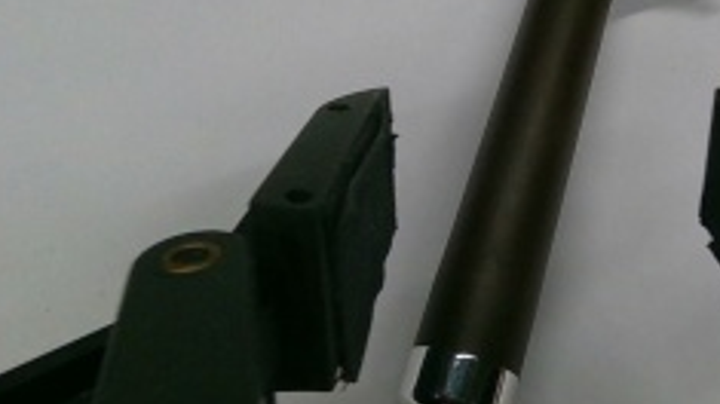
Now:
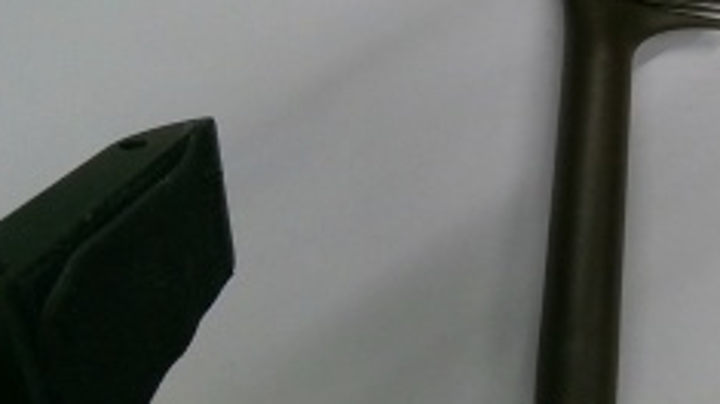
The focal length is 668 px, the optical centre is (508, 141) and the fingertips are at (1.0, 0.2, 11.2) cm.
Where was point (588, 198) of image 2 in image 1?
[532, 113]
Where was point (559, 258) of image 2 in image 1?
[482, 174]
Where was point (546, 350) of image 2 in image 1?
[445, 279]
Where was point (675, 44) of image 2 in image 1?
[667, 2]
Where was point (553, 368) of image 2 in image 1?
[448, 304]
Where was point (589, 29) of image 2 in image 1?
out of view
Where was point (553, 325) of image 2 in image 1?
[457, 249]
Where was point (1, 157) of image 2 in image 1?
out of view
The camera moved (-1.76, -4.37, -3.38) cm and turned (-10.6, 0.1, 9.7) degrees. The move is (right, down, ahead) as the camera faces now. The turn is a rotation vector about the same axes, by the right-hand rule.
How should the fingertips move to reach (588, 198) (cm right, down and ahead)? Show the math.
In image 1: (532, 113)
Lens distortion: small
Without the rotation = (532, 113) rotated by (10.6, -0.1, -9.7) degrees = (516, -16)
Shift in y = -16 - 198 = -214 px
Pixels from centre = -16 - 141 = -157 px
Depth = (focal length * move down - pixels from centre * move ahead) / shift = (668 * (-4.37) - (-157) * (-3.38)) / (-214) = (-2919.16 - 530.66) / (-214) = -3449.82 / (-214) = 16.1 cm
Right of the camera = (x - centre x) * depth / focal length = (588 - 508) * 16.1 / 668 = 1.9 cm
Down from the camera = (y - centre y) * depth / focal length = (198 - 141) * 16.1 / 668 = 1.4 cm
Offset = (right, down, depth) - fingertips = (1.9, 1.4, 16.1) - (1.0, 0.2, 11.2) = (0.9, 1.2, 4.9) cm
Between the fingers? no
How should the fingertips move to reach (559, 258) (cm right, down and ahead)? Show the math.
In image 1: (482, 174)
Lens distortion: small
Without the rotation = (482, 174) rotated by (10.6, -0.1, -9.7) degrees = (476, 54)
Shift in y = 54 - 258 = -204 px
Pixels from centre = 54 - 141 = -87 px
Depth = (focal length * move down - pixels from centre * move ahead) / shift = (668 * (-4.37) - (-87) * (-3.38)) / (-204) = (-2919.16 - 294.06) / (-204) = -3213.22 / (-204) = 15.8 cm
Right of the camera = (x - centre x) * depth / focal length = (559 - 508) * 15.8 / 668 = 1.2 cm
Down from the camera = (y - centre y) * depth / focal length = (258 - 141) * 15.8 / 668 = 2.8 cm
Offset = (right, down, depth) - fingertips = (1.2, 2.8, 15.8) - (1.0, 0.2, 11.2) = (0.2, 2.6, 4.6) cm
Between the fingers? no
